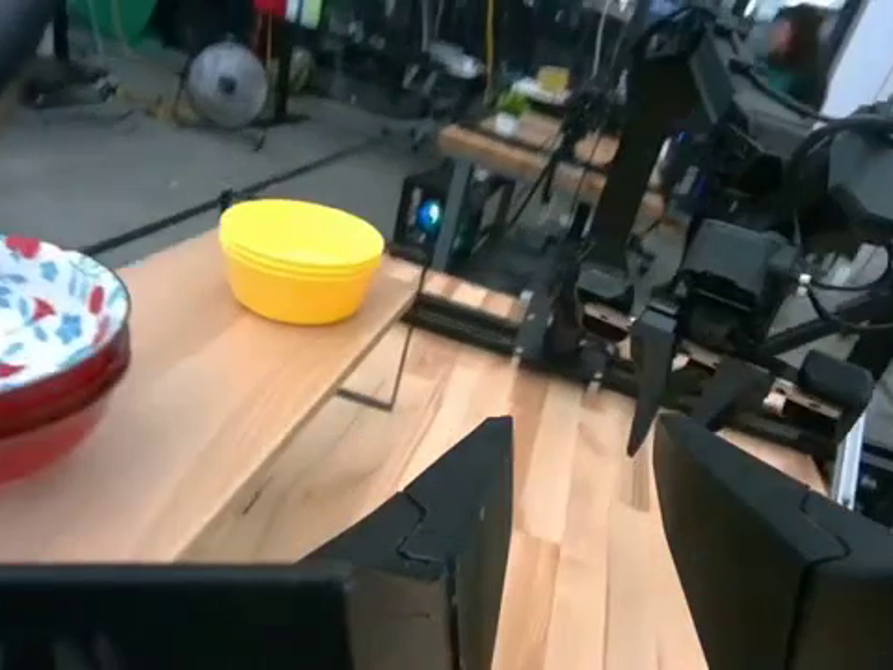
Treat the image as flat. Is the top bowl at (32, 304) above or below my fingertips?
above
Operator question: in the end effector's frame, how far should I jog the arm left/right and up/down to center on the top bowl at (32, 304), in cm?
left 24.8cm, down 2.4cm
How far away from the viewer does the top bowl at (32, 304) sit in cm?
about 28.2cm
